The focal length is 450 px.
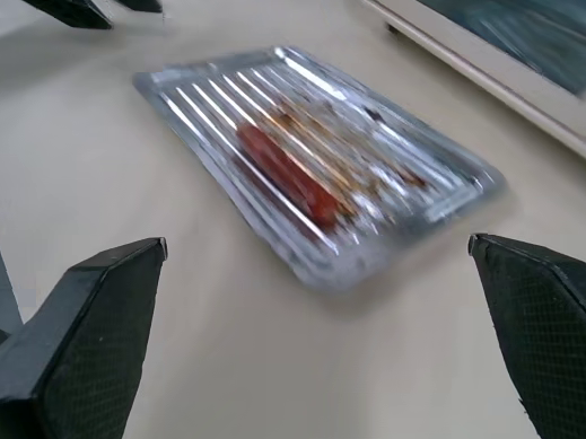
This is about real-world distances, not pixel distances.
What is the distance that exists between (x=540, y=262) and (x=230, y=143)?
0.723ft

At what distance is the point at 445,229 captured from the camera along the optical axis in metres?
0.238

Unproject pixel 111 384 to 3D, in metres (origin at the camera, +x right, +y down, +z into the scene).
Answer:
(-0.030, 0.027, 0.073)

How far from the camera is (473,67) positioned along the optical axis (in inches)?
12.51

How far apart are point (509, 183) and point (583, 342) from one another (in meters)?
0.236

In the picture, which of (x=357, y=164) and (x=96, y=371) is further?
(x=357, y=164)

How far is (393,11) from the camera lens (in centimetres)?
37.6

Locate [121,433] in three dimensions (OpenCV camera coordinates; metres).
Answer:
(-0.030, 0.037, 0.077)

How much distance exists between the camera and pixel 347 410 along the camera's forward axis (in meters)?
0.176

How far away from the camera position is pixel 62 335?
0.062m

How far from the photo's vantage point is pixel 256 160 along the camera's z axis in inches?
10.28

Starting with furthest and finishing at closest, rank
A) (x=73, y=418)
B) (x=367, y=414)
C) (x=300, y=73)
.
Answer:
(x=300, y=73), (x=367, y=414), (x=73, y=418)

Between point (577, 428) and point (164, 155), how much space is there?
0.249 metres

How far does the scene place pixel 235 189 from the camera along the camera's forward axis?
244mm

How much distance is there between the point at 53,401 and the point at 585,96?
11.73 inches

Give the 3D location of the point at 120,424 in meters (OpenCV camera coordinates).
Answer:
(-0.029, 0.035, 0.076)

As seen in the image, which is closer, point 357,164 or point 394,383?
point 394,383

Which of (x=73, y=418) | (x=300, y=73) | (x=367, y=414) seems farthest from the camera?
(x=300, y=73)

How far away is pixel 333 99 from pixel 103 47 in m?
0.204

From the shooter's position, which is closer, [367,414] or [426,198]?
[367,414]

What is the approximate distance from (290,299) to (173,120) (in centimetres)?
15.4

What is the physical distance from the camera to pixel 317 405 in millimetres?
177

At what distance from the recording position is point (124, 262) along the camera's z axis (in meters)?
0.082
